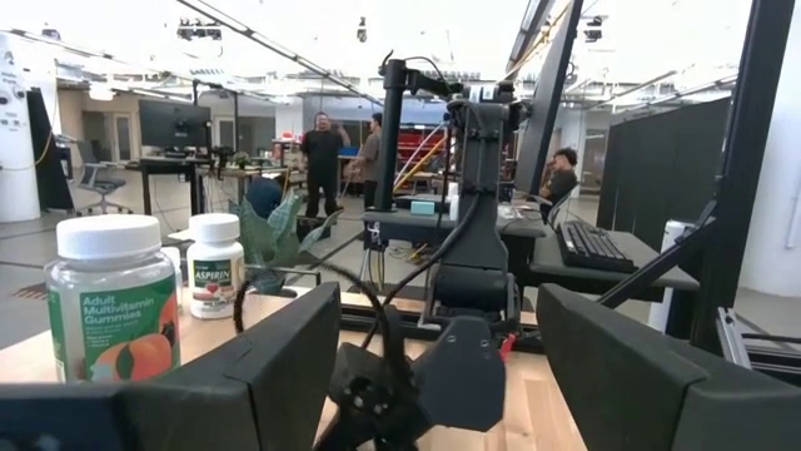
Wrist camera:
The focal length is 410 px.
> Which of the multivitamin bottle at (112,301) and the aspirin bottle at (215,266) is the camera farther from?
the aspirin bottle
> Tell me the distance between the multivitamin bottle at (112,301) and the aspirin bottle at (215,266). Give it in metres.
0.151 metres
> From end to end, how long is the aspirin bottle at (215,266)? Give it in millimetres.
99 millimetres
